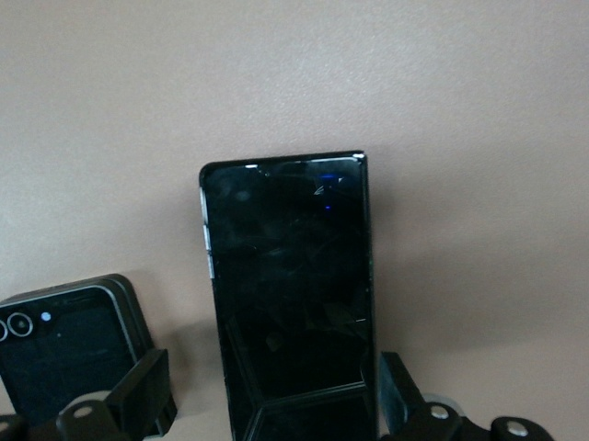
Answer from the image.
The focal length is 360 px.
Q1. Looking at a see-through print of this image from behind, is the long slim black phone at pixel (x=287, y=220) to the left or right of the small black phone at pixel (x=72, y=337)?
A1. left

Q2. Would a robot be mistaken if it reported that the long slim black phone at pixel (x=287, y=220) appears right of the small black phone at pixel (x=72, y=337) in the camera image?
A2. no

